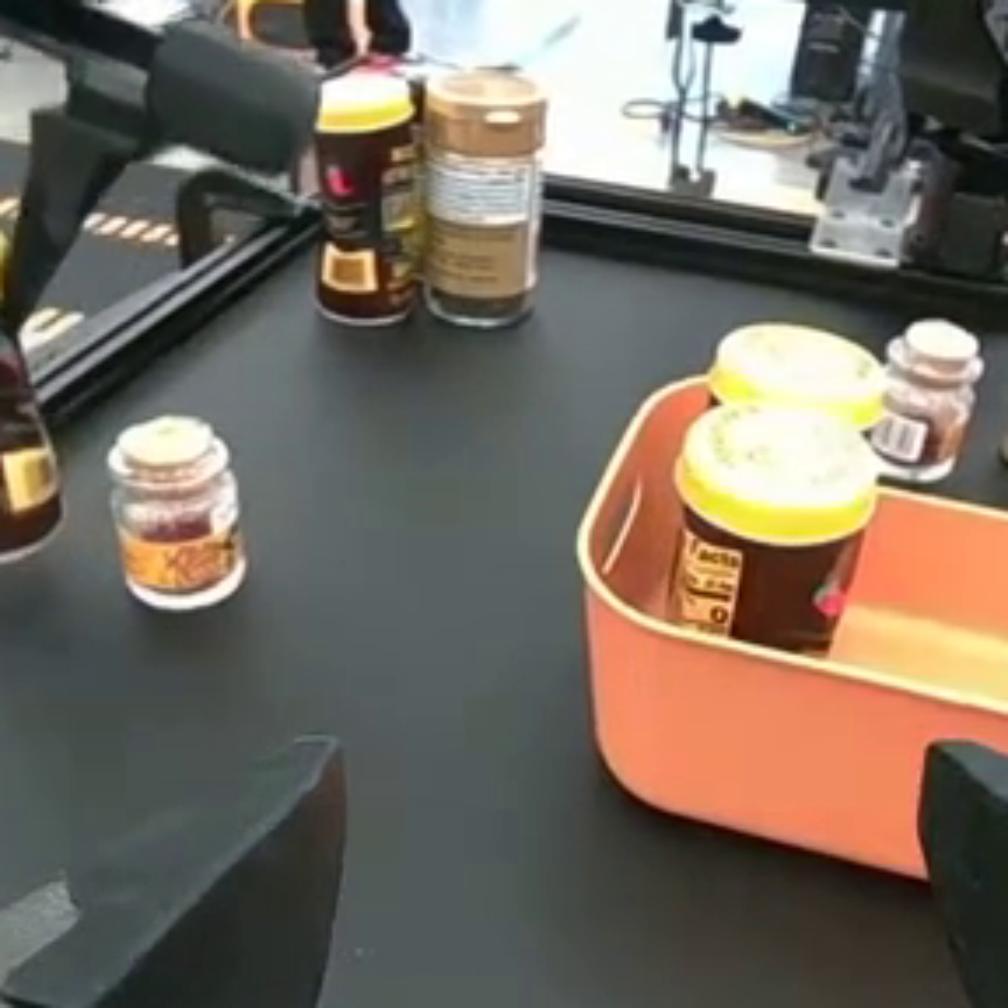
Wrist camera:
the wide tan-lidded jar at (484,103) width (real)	0.055m.
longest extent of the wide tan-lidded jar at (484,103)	0.118m.
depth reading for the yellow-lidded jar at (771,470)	0.277m.
